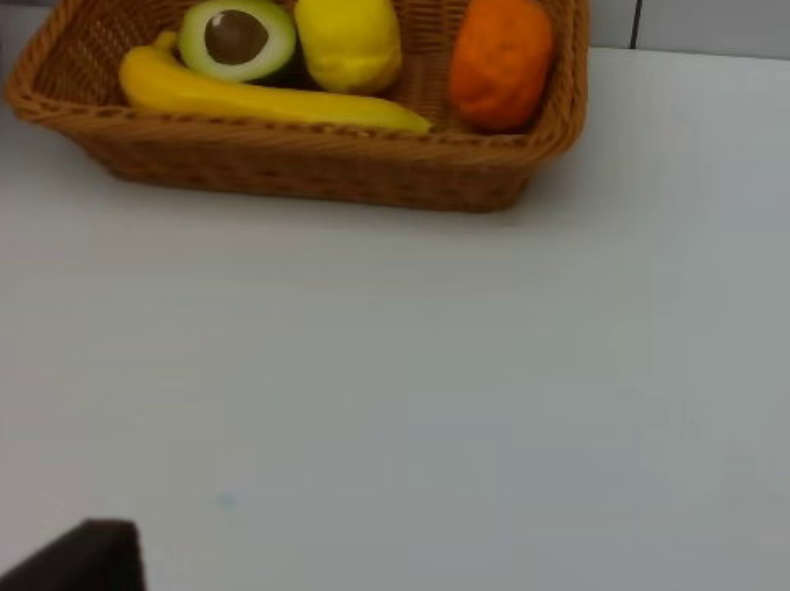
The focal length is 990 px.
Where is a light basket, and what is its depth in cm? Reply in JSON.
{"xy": [317, 179], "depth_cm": 53.4}
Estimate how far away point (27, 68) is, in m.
0.510
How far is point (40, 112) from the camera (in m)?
0.487
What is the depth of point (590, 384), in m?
0.479
